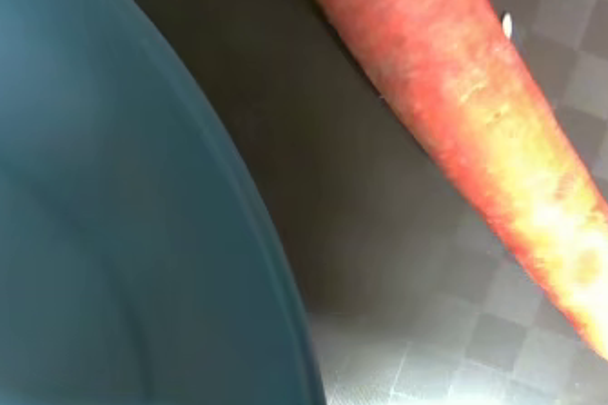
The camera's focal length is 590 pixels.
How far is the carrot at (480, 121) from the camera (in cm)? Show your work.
Physical span ≈ 2.4 cm
Edges: (430, 156), (536, 85)
Apparent span = √((536 − 430)² + (156 − 85)²) = 128 px
Distance from the camera = focal length × physical span / apparent span = 590 × 2.4 / 128 = 11.1 cm
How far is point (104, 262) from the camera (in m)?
0.12
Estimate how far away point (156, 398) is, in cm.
12.2
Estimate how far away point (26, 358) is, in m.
0.12
